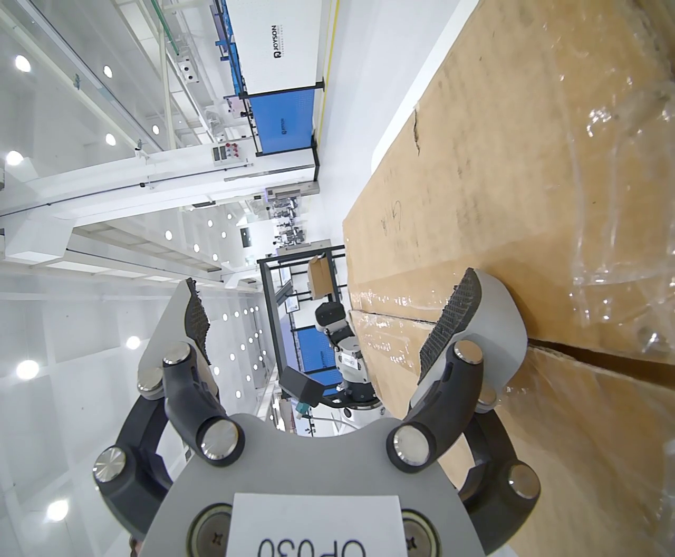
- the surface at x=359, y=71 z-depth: 2.15 metres
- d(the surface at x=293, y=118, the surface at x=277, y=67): 1.00 metres
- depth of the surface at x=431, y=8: 1.13 metres
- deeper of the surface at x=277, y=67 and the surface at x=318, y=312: the surface at x=277, y=67
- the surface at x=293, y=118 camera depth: 4.00 metres
